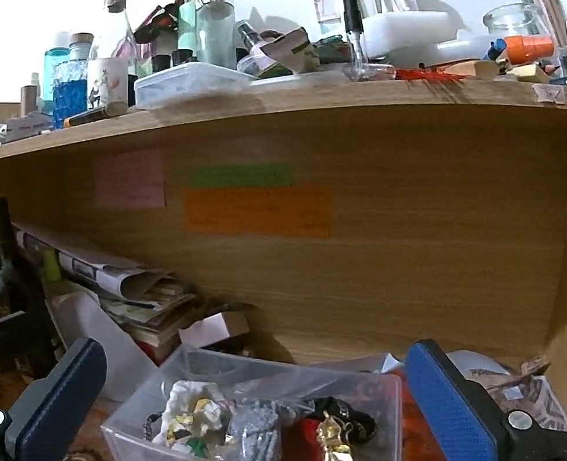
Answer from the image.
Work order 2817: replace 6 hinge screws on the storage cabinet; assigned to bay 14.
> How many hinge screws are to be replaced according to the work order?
The work order specifies 6 hinge screws.
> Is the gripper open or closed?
The gripper is open.
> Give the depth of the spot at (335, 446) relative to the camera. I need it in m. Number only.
0.237
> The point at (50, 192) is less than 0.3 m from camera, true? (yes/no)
No.
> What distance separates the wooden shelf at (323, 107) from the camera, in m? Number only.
0.212
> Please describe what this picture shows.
The picture shows a cluttered wooden shelf holding bottles, containers and other items above a clear plastic bin of assorted objects, with stacked papers to the left and two blue-padded gripper fingers in the foreground.
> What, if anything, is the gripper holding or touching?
The gripper does not appear to be holding anything.
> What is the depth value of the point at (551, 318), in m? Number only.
0.373
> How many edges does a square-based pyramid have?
A square-based pyramid has eight edges.
